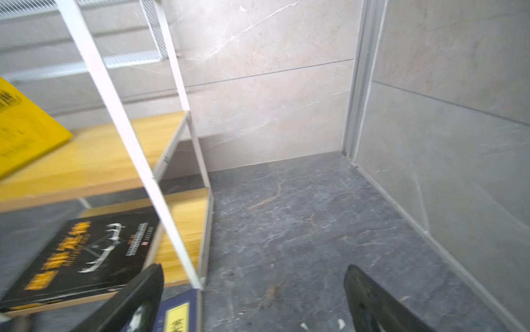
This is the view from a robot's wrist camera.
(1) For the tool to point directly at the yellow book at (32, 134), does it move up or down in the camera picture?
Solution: up
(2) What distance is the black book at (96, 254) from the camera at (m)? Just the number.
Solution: 0.310
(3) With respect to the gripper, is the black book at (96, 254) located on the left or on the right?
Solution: left
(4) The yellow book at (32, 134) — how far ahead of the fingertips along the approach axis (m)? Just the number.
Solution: 0.185
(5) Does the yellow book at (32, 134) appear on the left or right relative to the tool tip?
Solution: left
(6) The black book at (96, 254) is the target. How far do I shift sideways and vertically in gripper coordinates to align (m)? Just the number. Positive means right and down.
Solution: [-0.258, 0.174]
